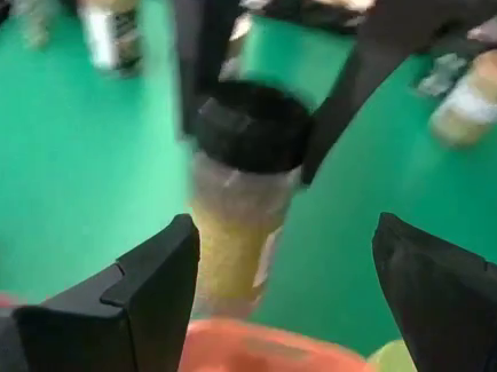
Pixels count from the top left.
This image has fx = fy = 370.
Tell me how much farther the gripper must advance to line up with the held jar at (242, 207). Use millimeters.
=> 26
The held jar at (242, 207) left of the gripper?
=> yes
